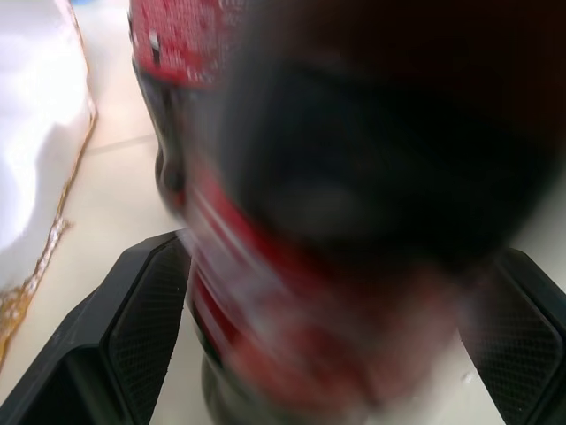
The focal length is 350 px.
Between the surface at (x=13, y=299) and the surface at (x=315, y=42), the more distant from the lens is the surface at (x=13, y=299).
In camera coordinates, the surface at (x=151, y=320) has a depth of 3 inches.
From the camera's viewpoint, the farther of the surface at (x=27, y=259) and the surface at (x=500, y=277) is the surface at (x=27, y=259).
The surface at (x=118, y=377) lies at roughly 2 inches from the camera.
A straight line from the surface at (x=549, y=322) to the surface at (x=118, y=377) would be 3 inches long.
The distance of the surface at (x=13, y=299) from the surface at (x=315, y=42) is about 6 inches.
